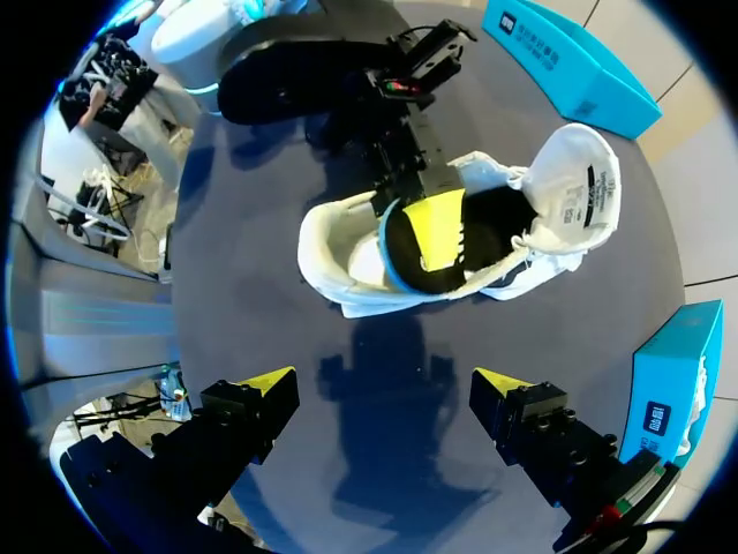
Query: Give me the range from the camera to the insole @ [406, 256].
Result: 11.8 centimeters
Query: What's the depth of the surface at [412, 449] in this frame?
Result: 21.2 centimeters
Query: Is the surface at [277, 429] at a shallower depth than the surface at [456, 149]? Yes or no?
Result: yes
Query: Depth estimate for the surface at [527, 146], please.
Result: 25.0 centimeters
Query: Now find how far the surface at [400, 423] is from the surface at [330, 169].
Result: 28.3 centimeters
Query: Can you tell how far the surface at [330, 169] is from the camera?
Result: 24.9 centimeters
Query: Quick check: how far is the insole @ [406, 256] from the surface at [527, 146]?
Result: 28.6 centimeters
